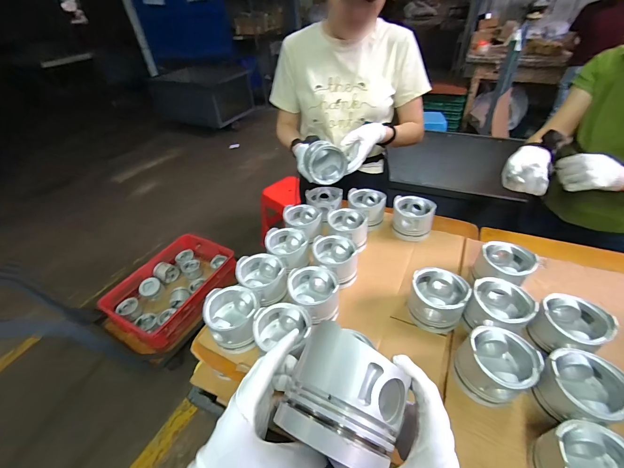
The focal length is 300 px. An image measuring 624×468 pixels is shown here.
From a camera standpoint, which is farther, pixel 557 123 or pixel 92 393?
pixel 92 393

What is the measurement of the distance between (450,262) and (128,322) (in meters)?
1.469

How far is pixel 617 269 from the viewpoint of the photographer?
0.710 metres

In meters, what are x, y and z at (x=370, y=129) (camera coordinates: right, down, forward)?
(0.161, -0.286, 0.816)

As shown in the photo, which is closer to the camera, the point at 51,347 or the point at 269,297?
the point at 269,297

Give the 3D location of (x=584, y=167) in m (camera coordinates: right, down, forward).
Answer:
(0.628, -0.153, 0.688)

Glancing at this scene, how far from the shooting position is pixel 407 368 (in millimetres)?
275

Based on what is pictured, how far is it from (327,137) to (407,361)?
2.636ft

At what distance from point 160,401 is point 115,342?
378 millimetres

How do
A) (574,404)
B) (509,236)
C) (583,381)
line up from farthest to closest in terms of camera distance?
(509,236) > (583,381) > (574,404)

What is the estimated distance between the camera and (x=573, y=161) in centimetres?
70.6

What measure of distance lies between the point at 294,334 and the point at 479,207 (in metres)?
1.272

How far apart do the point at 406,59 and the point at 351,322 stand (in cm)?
76.0

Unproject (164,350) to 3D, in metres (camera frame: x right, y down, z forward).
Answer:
(-0.682, 0.539, 1.377)

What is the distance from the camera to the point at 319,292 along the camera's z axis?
0.650 meters

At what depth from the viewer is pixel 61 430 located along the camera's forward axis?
53.40 inches

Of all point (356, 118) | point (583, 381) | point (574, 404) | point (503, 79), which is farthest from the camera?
point (503, 79)

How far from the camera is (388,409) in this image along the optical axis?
0.264 meters

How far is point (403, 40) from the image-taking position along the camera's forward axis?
2.814ft

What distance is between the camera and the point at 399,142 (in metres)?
0.982

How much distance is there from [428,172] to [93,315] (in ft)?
6.996

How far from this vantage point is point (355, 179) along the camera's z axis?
40.75 inches

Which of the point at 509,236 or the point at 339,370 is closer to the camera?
the point at 339,370
